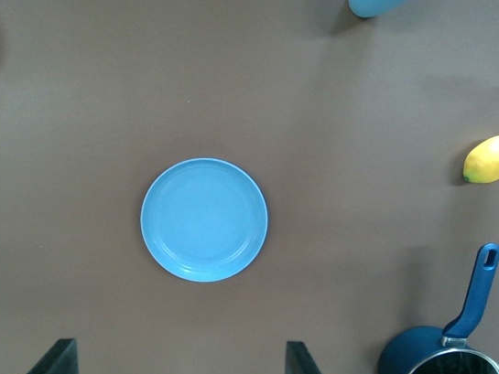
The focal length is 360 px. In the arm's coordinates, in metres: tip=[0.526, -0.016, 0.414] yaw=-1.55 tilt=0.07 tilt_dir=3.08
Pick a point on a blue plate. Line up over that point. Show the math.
Blue plate: pixel (204, 209)
Where the gripper would land: (200, 210)
Error right in the picture ≈ 0.007 m
Error up in the picture ≈ 0.001 m
Picture right, in the arm's axes = (cos(yaw), sin(yaw)) = (cos(-1.55), sin(-1.55)) = (0.021, -1.000)
Picture up, in the arm's axes = (-sin(yaw), cos(yaw)) = (1.000, 0.021)
Move = error right × picture right + error up × picture up = 0.007 × (0.021, -1.000) + 0.001 × (1.000, 0.021) = (0.001, -0.007) m
Goal = tip + move = (0.526, -0.016) + (0.001, -0.007) = (0.527, -0.023) m
Length of the move = √(0.001² + (-0.007)²) = 0.007 m
Lined up before moving (within 0.02 m)? 0.007 < 0.02, so yes
